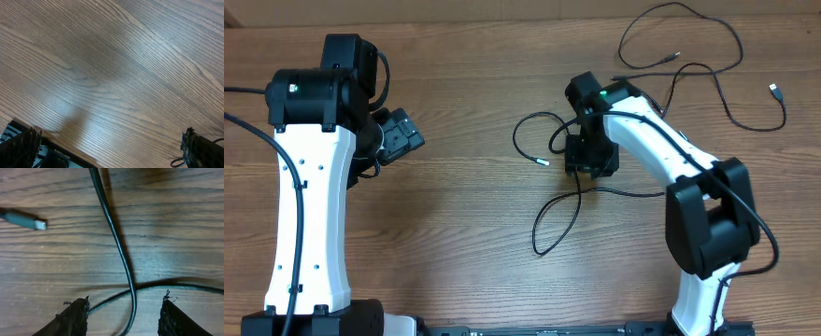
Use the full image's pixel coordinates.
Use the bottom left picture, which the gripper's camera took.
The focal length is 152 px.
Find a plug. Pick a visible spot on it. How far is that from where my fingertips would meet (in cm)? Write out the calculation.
Where the fingertips would meet: pixel (125, 306), depth ≈ 9.5 cm
Plug: pixel (24, 219), depth ≈ 11.7 cm
Forward = object depth - fingertip depth = 11.7 - 9.5 = 2.2 cm
Right of the fingertips ≈ -7.8 cm
Down from the fingertips ≈ -6.0 cm
Straight-line distance = √(forward² + right² + down²) = √(2.2² + (-7.8)² + (-6.0)²) = 10.1 cm
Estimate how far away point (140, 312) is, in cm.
16.6
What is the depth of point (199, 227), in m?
0.111
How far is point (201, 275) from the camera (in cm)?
13.3
